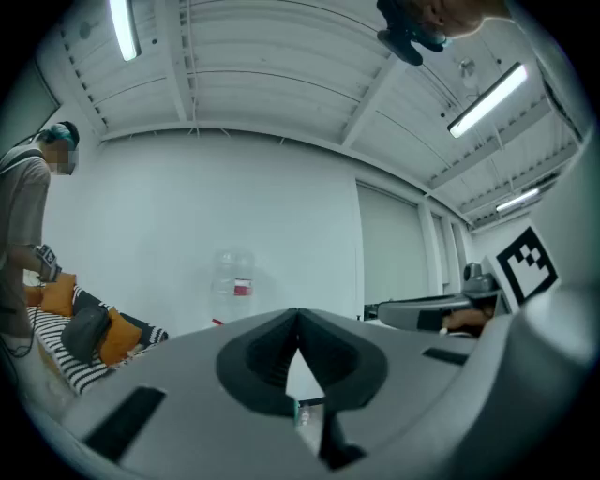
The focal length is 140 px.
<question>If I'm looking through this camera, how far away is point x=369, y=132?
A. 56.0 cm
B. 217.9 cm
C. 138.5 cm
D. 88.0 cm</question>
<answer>C</answer>
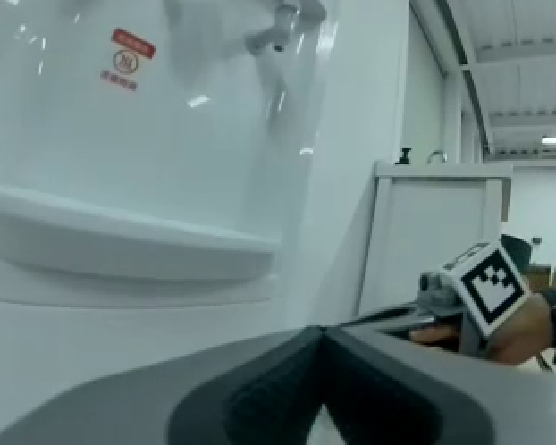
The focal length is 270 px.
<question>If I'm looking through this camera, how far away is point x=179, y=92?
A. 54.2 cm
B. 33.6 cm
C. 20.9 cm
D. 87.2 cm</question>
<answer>C</answer>
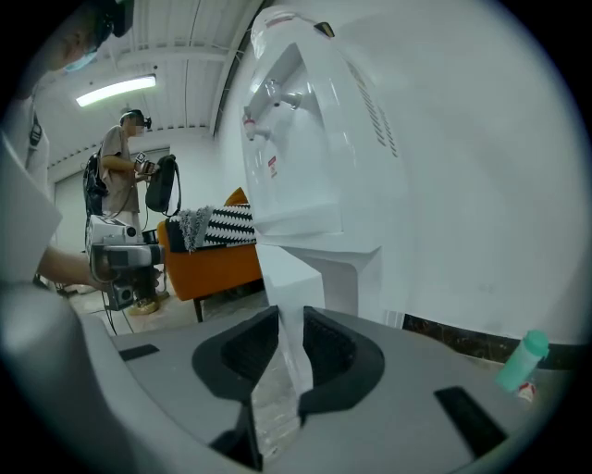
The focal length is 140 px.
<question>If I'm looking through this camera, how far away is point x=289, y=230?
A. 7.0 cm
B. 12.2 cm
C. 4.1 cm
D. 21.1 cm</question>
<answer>D</answer>
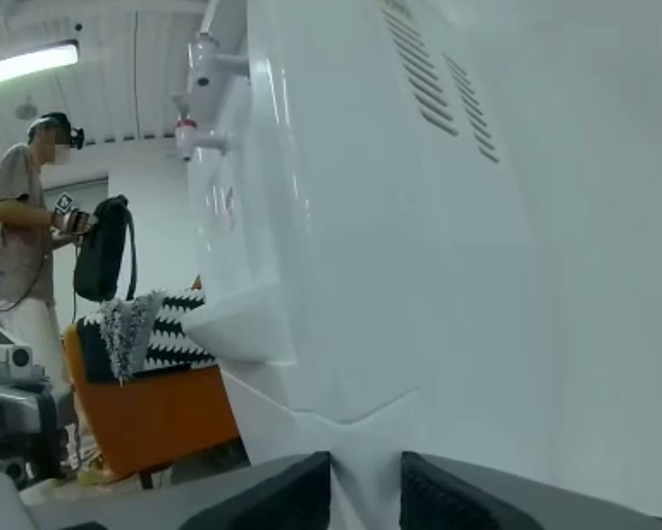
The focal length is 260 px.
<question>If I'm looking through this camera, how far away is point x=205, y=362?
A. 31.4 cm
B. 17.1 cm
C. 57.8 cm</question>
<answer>C</answer>
